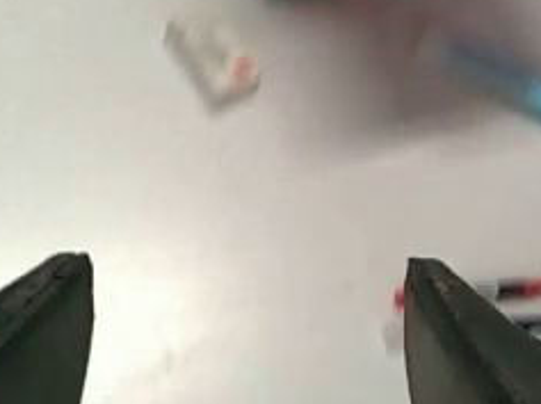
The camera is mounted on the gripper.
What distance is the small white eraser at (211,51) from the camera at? 19.6 inches or so.
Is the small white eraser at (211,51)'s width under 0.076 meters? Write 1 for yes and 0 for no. 1
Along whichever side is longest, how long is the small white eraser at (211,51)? close to 2.1 inches
